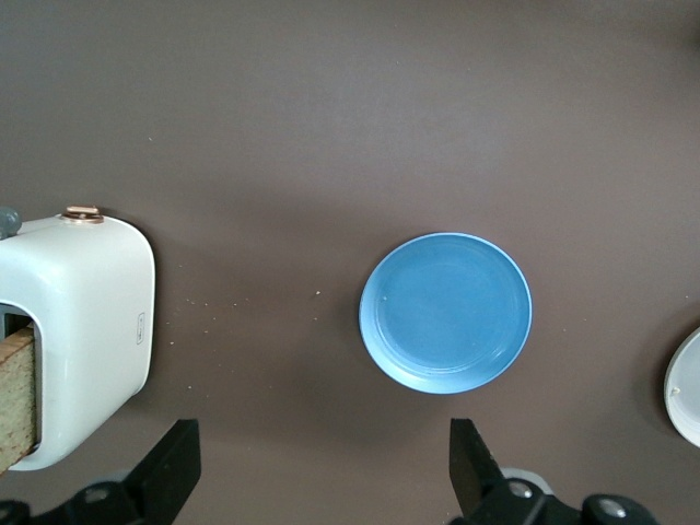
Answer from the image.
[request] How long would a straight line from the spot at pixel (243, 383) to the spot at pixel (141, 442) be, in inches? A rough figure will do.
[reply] 7 inches
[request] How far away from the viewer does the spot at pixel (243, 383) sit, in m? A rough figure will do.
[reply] 0.55 metres
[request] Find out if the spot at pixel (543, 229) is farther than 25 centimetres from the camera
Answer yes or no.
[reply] yes
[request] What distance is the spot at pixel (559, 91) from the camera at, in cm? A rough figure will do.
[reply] 45 centimetres
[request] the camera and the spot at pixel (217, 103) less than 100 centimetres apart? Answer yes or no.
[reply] yes
